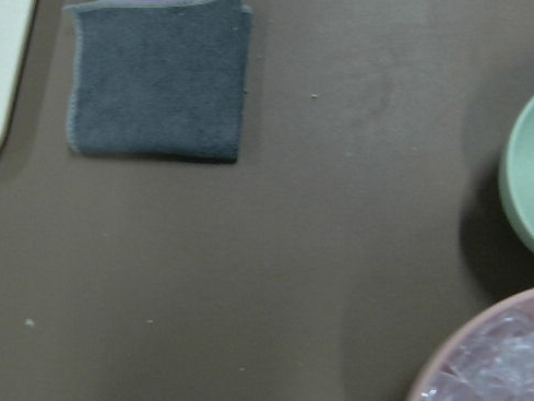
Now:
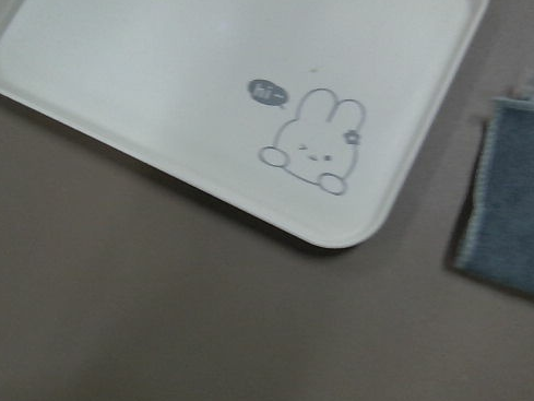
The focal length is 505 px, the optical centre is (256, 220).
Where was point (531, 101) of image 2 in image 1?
[97, 1]
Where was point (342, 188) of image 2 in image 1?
out of view
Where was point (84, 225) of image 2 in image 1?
out of view
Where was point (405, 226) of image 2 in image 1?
[31, 133]
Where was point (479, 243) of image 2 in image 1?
[77, 124]
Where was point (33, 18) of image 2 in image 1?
out of view
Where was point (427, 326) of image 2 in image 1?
[65, 204]
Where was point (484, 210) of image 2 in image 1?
[78, 98]
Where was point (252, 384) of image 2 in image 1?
out of view
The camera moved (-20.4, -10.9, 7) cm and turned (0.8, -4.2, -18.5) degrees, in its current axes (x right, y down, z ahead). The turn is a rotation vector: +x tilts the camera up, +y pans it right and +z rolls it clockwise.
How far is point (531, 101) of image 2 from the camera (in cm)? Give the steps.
Same point in image 1: (97, 1)
Lens distortion: small
With the camera's turn undone = (97, 1) rotated by (-0.8, 4.2, 18.5) degrees = (211, -20)
Shift in x = 211 - 531 = -320 px
Pixels from centre = 211 - 256 = -45 px
Depth = (focal length × move right - pixels from centre × move ahead) / shift = (505 × (-20.4) - (-45) × 7) / (-320) = (-10302 - (-315)) / (-320) = -9987 / (-320) = 31.2 cm
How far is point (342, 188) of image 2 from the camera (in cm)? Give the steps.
Same point in image 1: out of view, so can't triangulate
Depth by eye ≈ 31.9 cm
